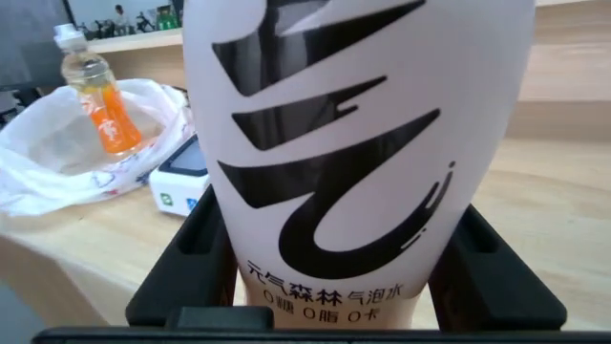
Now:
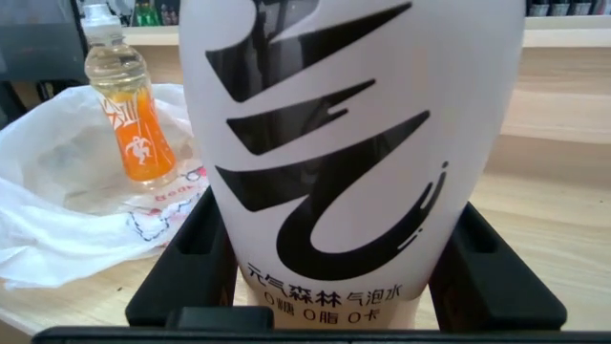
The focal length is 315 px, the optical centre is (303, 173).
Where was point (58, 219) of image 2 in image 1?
[48, 177]
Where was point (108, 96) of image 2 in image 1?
[80, 90]
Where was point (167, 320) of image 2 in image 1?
on the gripper
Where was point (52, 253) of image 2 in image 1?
[39, 197]
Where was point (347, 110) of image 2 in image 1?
moved
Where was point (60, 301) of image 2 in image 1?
[45, 227]
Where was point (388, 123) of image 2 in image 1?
moved
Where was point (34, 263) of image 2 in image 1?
[28, 202]
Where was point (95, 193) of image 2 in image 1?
[85, 164]
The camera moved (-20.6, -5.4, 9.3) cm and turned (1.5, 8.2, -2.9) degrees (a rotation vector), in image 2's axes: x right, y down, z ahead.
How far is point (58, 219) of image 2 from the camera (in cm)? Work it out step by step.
In image 1: (48, 177)
Lens distortion: small
With the camera's turn undone = (48, 177) rotated by (-1.5, -8.2, 2.9) degrees = (-37, 170)
Shift in x = -37 - 58 = -95 px
Pixels from centre = -37 - 303 = -340 px
Depth = (focal length · move right - pixels from centre · move ahead) / shift = (315 · (-20.6) - (-340) · 9.3) / (-95) = (-6489 - (-3162)) / (-95) = -3327 / (-95) = 35.0 cm
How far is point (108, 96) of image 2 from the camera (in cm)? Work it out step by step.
In image 1: (80, 90)
Lens distortion: small
With the camera's turn undone = (80, 90) rotated by (-1.5, -8.2, 2.9) degrees = (11, 75)
Shift in x = 11 - 108 = -97 px
Pixels from centre = 11 - 303 = -292 px
Depth = (focal length · move right - pixels from centre · move ahead) / shift = (315 · (-20.6) - (-292) · 9.3) / (-97) = (-6489 - (-2715.6)) / (-97) = -3773.4 / (-97) = 38.9 cm
